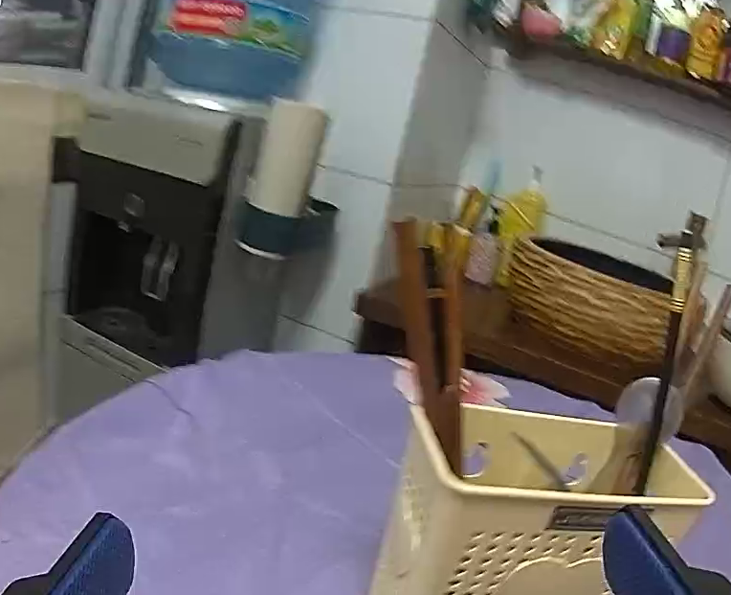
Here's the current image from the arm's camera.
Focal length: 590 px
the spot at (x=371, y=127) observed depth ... 101.0 cm
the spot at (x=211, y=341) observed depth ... 95.2 cm
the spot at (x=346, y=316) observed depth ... 109.5 cm
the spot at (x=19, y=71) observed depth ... 81.3 cm
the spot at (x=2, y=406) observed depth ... 93.4 cm
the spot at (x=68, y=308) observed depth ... 99.5 cm
